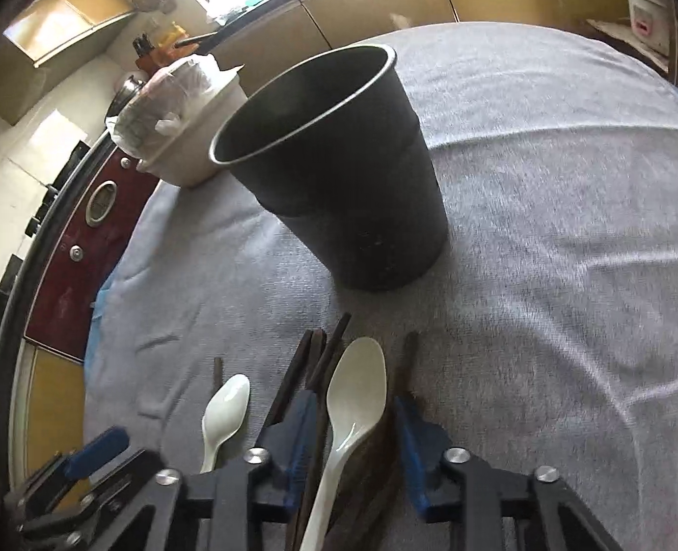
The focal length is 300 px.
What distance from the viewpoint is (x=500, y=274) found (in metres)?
0.132

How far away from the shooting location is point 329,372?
14.8 centimetres

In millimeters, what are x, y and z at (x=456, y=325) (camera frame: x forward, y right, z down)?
(131, 55, 22)

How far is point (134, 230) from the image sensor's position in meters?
0.440

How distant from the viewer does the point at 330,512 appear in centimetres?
10.5

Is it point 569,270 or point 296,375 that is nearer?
point 569,270

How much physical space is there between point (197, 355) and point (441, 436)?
7.37 inches

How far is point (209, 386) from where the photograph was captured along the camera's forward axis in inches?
7.31

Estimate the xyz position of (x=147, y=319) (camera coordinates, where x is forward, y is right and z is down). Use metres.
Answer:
(0.273, -0.205, 0.040)

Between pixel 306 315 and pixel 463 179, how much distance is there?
0.127 metres

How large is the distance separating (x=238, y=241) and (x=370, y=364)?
6.53 inches

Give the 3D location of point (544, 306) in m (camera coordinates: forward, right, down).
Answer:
(0.115, 0.094, 0.011)

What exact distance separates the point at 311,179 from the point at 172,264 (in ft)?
0.874

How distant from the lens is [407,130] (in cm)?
9.7

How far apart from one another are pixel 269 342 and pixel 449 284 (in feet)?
0.358

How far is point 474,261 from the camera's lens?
142mm

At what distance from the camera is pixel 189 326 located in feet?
0.744

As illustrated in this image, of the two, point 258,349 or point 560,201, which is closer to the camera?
point 560,201

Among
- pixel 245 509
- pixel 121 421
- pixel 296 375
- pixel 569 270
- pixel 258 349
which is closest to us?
pixel 245 509

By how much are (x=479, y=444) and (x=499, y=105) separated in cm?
23.8

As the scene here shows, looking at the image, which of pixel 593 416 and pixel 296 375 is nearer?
pixel 593 416

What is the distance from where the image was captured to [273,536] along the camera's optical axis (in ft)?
0.378

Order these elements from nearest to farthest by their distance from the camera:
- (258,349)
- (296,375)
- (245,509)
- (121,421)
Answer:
(245,509) < (296,375) < (258,349) < (121,421)
